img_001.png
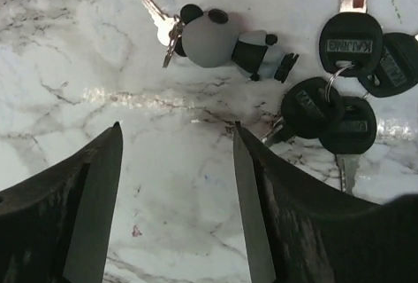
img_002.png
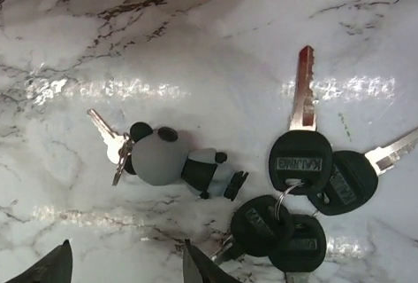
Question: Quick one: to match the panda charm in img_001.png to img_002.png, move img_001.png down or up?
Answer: down

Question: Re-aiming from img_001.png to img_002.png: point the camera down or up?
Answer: up

